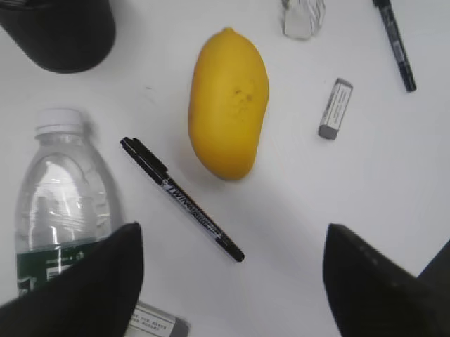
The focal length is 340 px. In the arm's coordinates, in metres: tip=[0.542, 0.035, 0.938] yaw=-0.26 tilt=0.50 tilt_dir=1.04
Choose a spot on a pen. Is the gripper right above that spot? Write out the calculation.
Pen: pixel (182, 199)
Spot straight below the gripper: (200, 222)
Error right in the picture: about -0.015 m
Error up in the picture: about 0.019 m
Picture right, in the arm's axes = (cos(yaw), sin(yaw)) = (cos(-0.26), sin(-0.26)) = (0.966, -0.257)
Picture up, in the arm's axes = (-sin(yaw), cos(yaw)) = (0.257, 0.966)
Move = error right * picture right + error up * picture up = -0.015 * (0.966, -0.257) + 0.019 * (0.257, 0.966) = (-0.010, 0.022) m
New position = tip + move = (0.542, 0.035) + (-0.010, 0.022) = (0.532, 0.057) m
Length of the move = sqrt((-0.010)^2 + 0.022^2) = 0.024 m
Lined up (within 0.02 m)? 0.024 >= 0.02, so no
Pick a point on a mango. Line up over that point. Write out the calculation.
Mango: pixel (228, 102)
Spot straight below the gripper: (200, 222)
Error right in the picture: about 0.016 m
Error up in the picture: about 0.088 m
Picture right, in the arm's axes = (cos(yaw), sin(yaw)) = (cos(-0.26), sin(-0.26)) = (0.966, -0.257)
Picture up, in the arm's axes = (-sin(yaw), cos(yaw)) = (0.257, 0.966)
Move = error right * picture right + error up * picture up = 0.016 * (0.966, -0.257) + 0.088 * (0.257, 0.966) = (0.038, 0.081) m
New position = tip + move = (0.542, 0.035) + (0.038, 0.081) = (0.580, 0.116) m
Length of the move = sqrt(0.038^2 + 0.081^2) = 0.089 m
Lined up before moving (within 0.02 m)? 0.089 >= 0.02, so no
